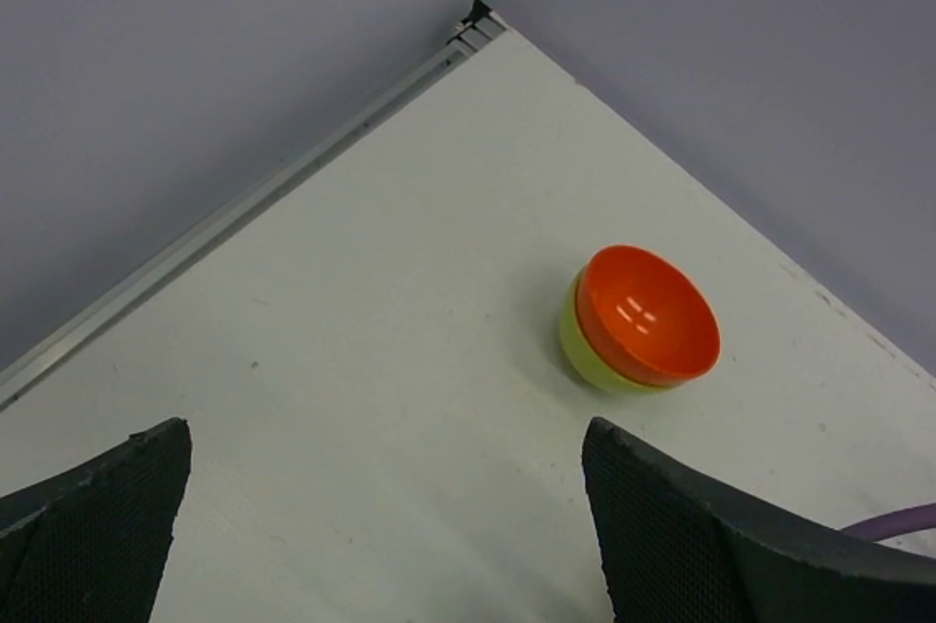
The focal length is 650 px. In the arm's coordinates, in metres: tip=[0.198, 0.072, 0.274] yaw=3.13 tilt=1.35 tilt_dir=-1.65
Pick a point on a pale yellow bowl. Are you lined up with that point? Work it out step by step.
Pale yellow bowl: pixel (579, 351)
Where the gripper would land if lowered straight down: (260, 613)
Error right in the image: about 0.198 m
Error up in the image: about 0.177 m
Image right, in the arm's axes = (cos(yaw), sin(yaw)) = (cos(3.13), sin(3.13)) = (-1.000, 0.012)
Image up, in the arm's axes = (-sin(yaw), cos(yaw)) = (-0.012, -1.000)
Move = error right * image right + error up * image up = 0.198 * (-1.000, 0.012) + 0.177 * (-0.012, -1.000) = (-0.200, -0.175) m
Target = tip + move = (0.198, 0.072) + (-0.200, -0.175) = (-0.002, -0.103) m
Length of the move = sqrt((-0.200)^2 + (-0.175)^2) = 0.266 m
Lined up (within 0.02 m)? 0.266 >= 0.02, so no
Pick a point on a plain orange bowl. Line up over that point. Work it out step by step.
Plain orange bowl: pixel (649, 323)
Where the gripper would land if lowered straight down: (260, 613)
Error right in the image: about 0.262 m
Error up in the image: about 0.212 m
Image right, in the arm's axes = (cos(yaw), sin(yaw)) = (cos(3.13), sin(3.13)) = (-1.000, 0.012)
Image up, in the arm's axes = (-sin(yaw), cos(yaw)) = (-0.012, -1.000)
Move = error right * image right + error up * image up = 0.262 * (-1.000, 0.012) + 0.212 * (-0.012, -1.000) = (-0.265, -0.209) m
Target = tip + move = (0.198, 0.072) + (-0.265, -0.209) = (-0.067, -0.137) m
Length of the move = sqrt((-0.265)^2 + (-0.209)^2) = 0.337 m
Lined up before moving (within 0.02 m)? 0.337 >= 0.02, so no
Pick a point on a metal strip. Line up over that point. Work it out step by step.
Metal strip: pixel (228, 221)
Where the gripper would land if lowered straight down: (260, 613)
Error right in the image: about -0.054 m
Error up in the image: about 0.276 m
Image right, in the arm's axes = (cos(yaw), sin(yaw)) = (cos(3.13), sin(3.13)) = (-1.000, 0.012)
Image up, in the arm's axes = (-sin(yaw), cos(yaw)) = (-0.012, -1.000)
Move = error right * image right + error up * image up = -0.054 * (-1.000, 0.012) + 0.276 * (-0.012, -1.000) = (0.051, -0.277) m
Target = tip + move = (0.198, 0.072) + (0.051, -0.277) = (0.249, -0.205) m
Length of the move = sqrt(0.051^2 + (-0.277)^2) = 0.282 m
Lined up before moving (within 0.02 m)? 0.282 >= 0.02, so no
